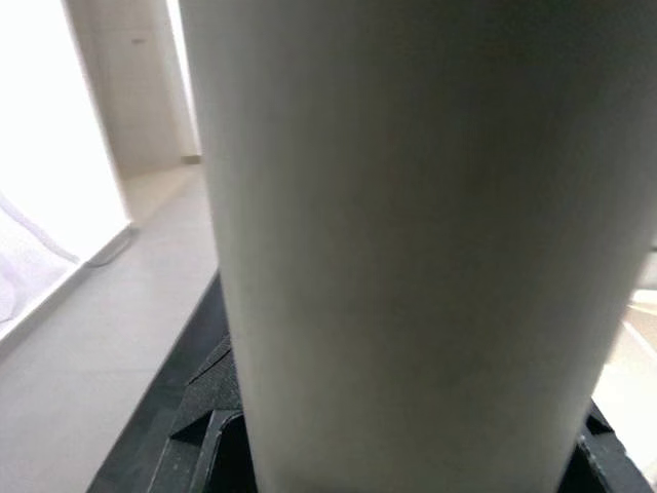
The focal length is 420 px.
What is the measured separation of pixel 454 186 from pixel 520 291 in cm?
1.4

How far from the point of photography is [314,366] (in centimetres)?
5.3

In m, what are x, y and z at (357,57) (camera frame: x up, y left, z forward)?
(0.019, -0.003, 0.042)

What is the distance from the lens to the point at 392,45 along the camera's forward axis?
41 mm

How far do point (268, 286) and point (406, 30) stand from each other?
0.033m

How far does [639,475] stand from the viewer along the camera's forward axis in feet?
0.199

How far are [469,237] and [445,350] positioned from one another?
0.046 ft

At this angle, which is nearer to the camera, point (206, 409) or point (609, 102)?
point (609, 102)

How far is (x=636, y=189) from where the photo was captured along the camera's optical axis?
0.045 m

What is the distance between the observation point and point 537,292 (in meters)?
0.047

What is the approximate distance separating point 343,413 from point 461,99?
1.62 inches

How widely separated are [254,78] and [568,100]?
32mm

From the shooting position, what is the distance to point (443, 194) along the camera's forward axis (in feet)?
0.144

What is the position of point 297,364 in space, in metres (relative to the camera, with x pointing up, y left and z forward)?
(-0.016, 0.004, 0.054)

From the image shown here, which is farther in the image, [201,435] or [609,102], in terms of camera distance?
[201,435]

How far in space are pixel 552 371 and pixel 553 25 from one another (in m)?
0.039

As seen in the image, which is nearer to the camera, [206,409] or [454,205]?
[454,205]

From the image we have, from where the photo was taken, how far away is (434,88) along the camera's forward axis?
41 mm

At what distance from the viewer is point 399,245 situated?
0.150 feet

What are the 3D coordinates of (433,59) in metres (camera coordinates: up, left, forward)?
(0.018, -0.010, 0.041)

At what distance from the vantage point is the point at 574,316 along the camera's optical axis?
0.049 metres
